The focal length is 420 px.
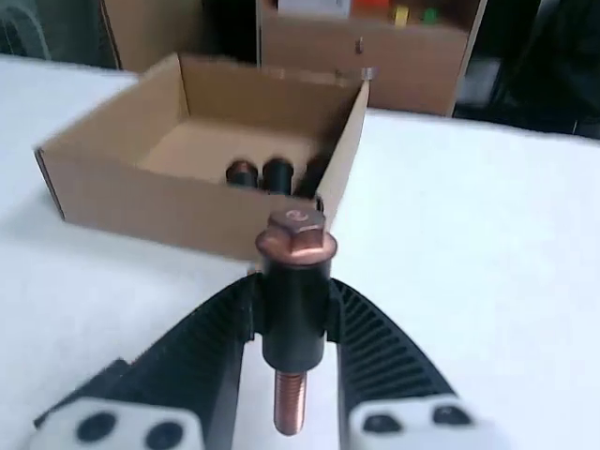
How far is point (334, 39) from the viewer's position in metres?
1.101

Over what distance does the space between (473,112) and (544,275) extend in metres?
2.137

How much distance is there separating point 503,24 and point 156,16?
4.684 feet

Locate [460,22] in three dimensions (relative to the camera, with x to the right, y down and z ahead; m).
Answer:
(0.406, -0.543, 1.133)

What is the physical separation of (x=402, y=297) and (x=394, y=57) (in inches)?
40.06

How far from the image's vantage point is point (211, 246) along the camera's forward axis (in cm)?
23.5

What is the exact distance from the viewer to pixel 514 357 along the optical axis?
200 millimetres

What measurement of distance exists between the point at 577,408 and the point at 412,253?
109mm

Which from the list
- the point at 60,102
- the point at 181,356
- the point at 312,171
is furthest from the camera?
the point at 60,102

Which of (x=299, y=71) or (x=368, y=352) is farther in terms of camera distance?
(x=299, y=71)

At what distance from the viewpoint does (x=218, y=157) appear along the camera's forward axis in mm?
316

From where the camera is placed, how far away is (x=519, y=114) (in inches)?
80.38

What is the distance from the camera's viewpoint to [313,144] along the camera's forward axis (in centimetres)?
33.9

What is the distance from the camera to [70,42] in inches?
40.62

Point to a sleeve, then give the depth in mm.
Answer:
(295, 292), 118 mm

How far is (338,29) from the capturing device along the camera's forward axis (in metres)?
1.082

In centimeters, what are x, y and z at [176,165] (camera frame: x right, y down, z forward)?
(-9.5, -4.3, 30.4)

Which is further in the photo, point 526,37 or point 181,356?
point 526,37
